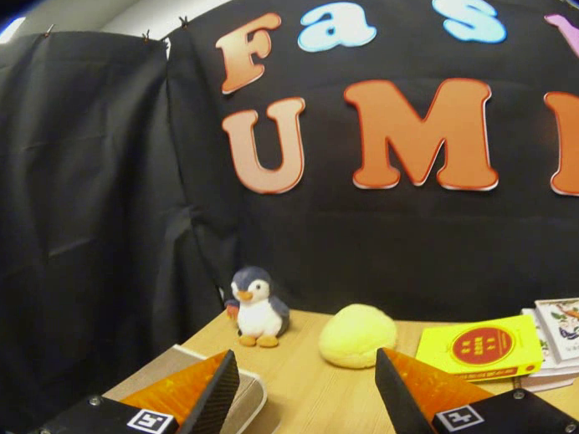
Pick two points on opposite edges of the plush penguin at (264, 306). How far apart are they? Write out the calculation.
Actual size ≈ 12.9 cm
Endpoints: (236, 310), (285, 304)
Size in pixels = √((285 - 236)² + (310 - 304)²) = 49 px
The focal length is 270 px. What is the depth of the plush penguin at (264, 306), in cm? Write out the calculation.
Distance = focal length × actual size / size in pixels = 270 × 12.9 / 49 = 71.1 cm
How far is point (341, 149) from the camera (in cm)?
70.4
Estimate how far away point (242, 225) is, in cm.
101.3
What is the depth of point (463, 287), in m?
0.646
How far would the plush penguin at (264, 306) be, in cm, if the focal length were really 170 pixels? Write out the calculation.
Distance = focal length × actual size / size in pixels = 170 × 12.9 / 49 = 44.8 cm
